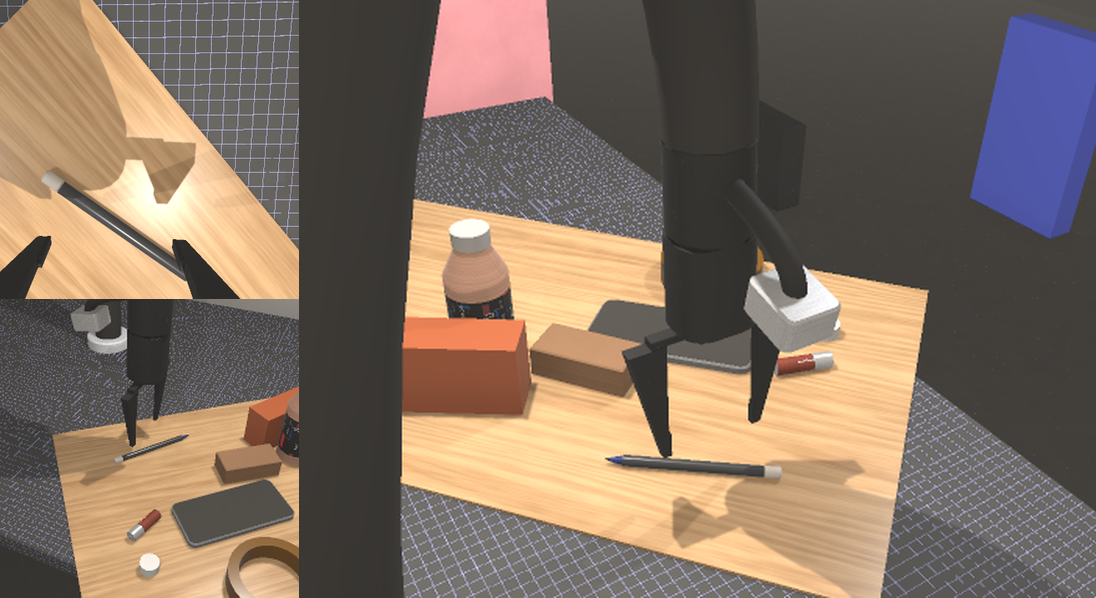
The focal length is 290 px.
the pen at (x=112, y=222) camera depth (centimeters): 18.4
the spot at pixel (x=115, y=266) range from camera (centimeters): 19.8
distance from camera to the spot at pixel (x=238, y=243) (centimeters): 20.3
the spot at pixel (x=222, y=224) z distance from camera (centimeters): 19.9
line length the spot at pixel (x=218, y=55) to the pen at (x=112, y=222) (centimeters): 12.2
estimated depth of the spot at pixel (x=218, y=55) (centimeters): 18.1
